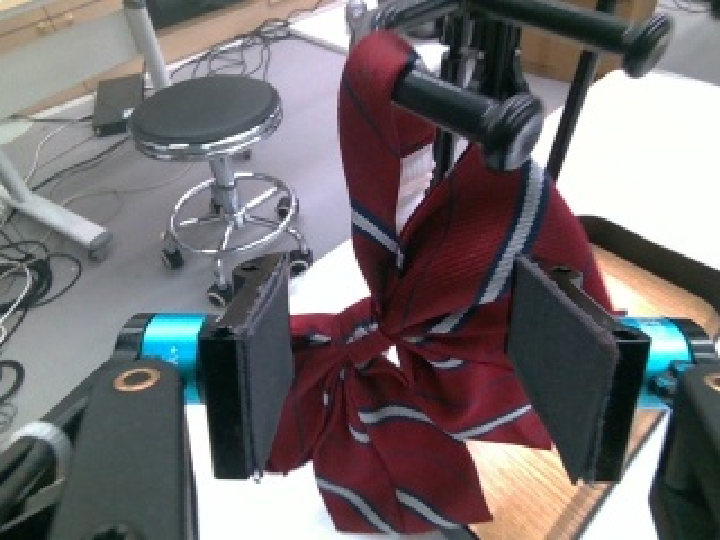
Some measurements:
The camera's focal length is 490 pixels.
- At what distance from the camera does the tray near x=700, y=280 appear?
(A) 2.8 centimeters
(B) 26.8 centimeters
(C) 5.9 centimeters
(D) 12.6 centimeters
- B
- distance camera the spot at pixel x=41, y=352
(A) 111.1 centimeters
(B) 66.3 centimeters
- A
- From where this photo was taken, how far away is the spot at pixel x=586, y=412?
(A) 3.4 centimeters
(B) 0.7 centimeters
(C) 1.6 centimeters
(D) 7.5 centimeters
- D
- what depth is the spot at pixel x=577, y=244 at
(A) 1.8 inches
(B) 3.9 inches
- B
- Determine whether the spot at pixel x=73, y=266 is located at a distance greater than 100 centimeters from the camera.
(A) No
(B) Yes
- B
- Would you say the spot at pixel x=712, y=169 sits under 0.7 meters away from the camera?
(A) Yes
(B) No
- A
